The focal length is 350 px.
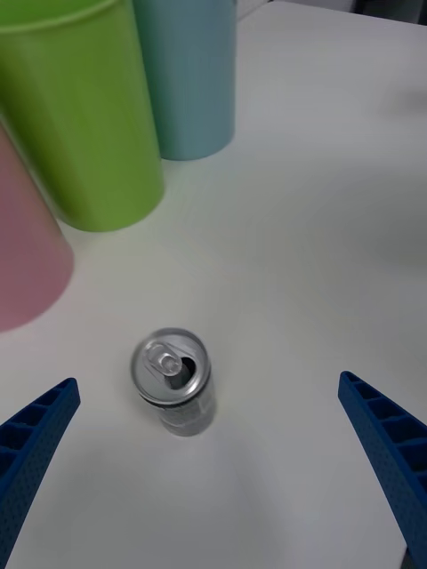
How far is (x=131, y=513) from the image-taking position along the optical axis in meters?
0.266

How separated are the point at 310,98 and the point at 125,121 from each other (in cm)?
37.5

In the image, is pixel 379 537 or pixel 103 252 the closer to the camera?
pixel 379 537

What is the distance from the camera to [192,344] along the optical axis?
0.772 ft

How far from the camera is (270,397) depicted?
308 millimetres

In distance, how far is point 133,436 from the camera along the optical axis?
11.75 inches

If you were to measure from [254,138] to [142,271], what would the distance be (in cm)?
28.3

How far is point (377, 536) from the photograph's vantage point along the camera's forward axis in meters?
0.247

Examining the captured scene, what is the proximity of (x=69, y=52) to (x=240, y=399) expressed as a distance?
31.7 cm

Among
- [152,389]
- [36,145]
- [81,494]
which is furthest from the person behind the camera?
[36,145]

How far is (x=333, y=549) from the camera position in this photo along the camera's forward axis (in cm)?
24.4

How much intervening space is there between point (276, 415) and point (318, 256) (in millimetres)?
184

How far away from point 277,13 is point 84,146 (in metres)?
0.699

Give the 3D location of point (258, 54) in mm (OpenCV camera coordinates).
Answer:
(89, -449, 671)

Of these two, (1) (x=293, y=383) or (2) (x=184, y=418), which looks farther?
(1) (x=293, y=383)

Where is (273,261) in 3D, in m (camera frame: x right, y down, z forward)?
(0.069, -0.028, 0.393)

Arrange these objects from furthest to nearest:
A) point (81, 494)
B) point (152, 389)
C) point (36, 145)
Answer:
point (36, 145), point (81, 494), point (152, 389)

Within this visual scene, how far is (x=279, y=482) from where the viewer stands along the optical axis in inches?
10.65

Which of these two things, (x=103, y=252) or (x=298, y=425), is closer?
(x=298, y=425)

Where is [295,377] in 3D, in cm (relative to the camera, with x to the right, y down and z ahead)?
(7.6, 8.3, 31.7)

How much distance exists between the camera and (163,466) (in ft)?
0.929

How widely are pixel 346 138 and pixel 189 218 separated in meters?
0.272

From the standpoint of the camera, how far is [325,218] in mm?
425
